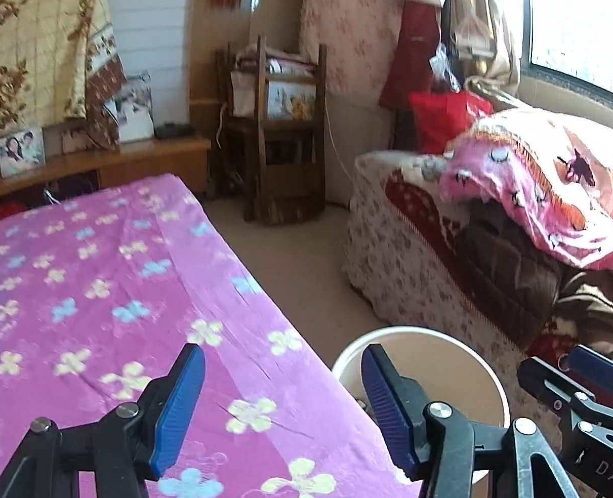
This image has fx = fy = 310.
If I'm looking through this camera, how far away is the point at (306, 300) (metres)? Leave out the unit.

1.051

The point at (167, 179) vs the point at (39, 133): is the first one nearer the camera?

Yes.

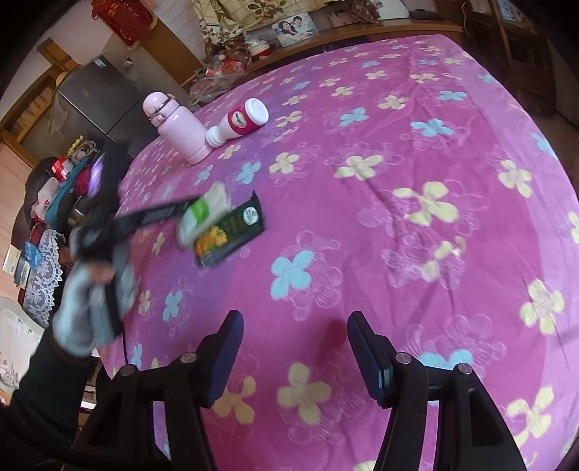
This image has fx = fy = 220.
If I'm looking through this camera, how far away is the point at (377, 88) (metres)? Leave out the unit.

0.229

The point at (364, 300) vs the point at (110, 214): is the first one nearer the camera?

Yes.

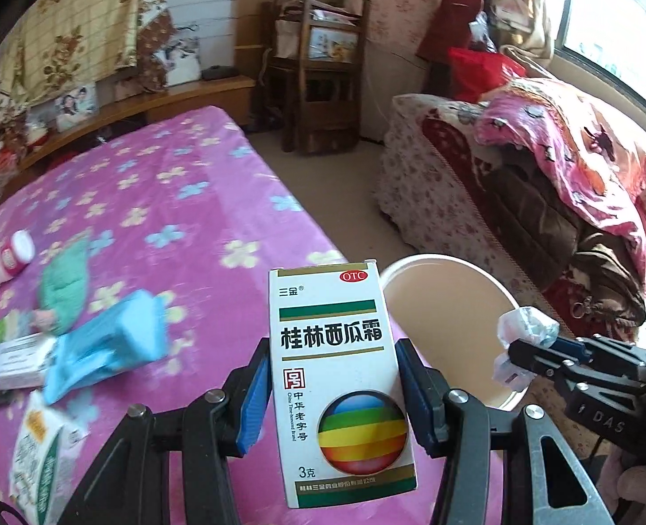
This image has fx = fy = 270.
If I'm looking through this camera, how far away is the point at (288, 386) (metres)? Leave out the unit.

0.093

The point at (327, 339) vs the point at (501, 90): is the first one nearer the camera?

Yes.

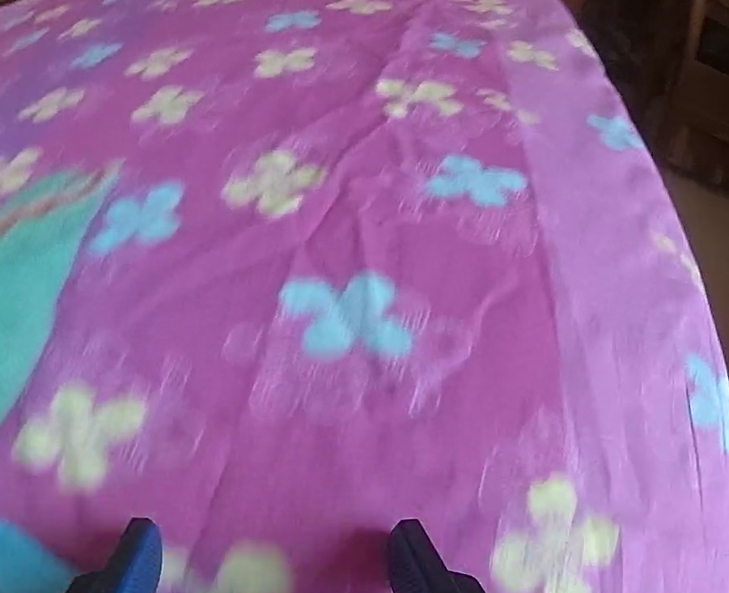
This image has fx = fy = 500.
If I'm looking through this camera, how far away is the point at (163, 382) (metres)? Leave out the unit.

0.141

The point at (440, 582) vs the point at (445, 241): is the first one nearer the camera?

Yes.

